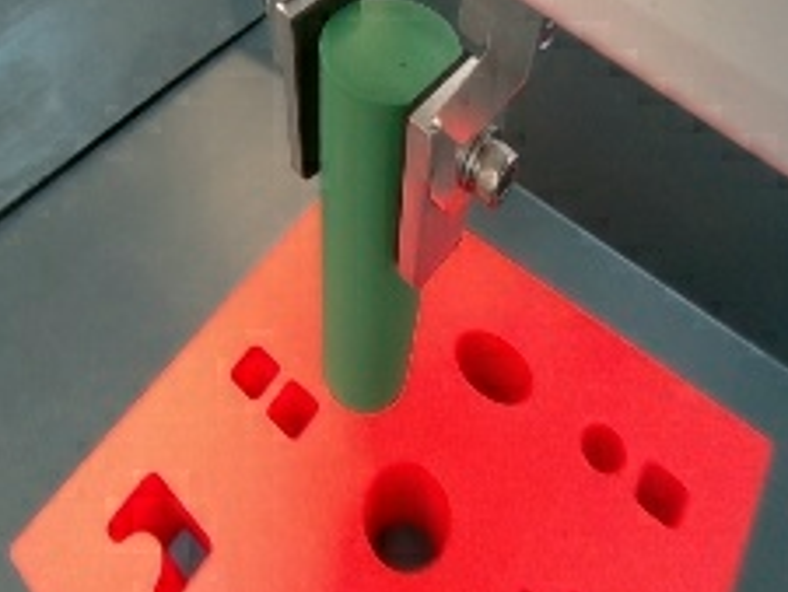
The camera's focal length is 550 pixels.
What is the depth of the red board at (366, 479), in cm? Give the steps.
Physical span ≈ 29.1 cm
Endpoints: (71, 479), (761, 479)
Span in pixels = 761 − 71 = 690 px
Distance from the camera = focal length × physical span ÷ span in pixels = 550 × 29.1 ÷ 690 = 23.2 cm
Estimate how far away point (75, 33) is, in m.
0.415
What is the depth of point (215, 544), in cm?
22.0
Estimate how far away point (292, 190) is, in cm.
38.7
